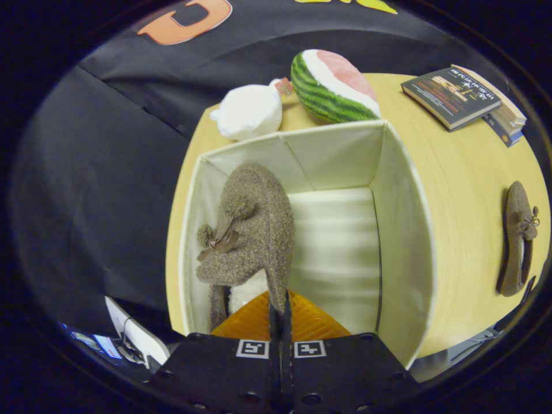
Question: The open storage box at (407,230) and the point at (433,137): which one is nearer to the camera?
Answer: the open storage box at (407,230)

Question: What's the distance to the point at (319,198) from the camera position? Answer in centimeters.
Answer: 28.7 cm

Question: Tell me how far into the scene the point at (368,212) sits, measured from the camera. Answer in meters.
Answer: 0.249 m

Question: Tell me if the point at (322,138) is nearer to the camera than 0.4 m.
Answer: yes

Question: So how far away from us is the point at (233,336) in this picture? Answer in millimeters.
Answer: 70 mm

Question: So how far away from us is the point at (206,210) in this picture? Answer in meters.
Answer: 0.191 m

